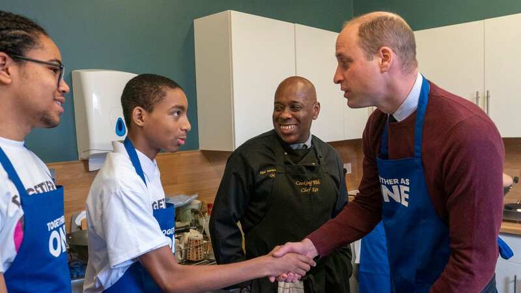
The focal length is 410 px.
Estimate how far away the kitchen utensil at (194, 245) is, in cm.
196.4
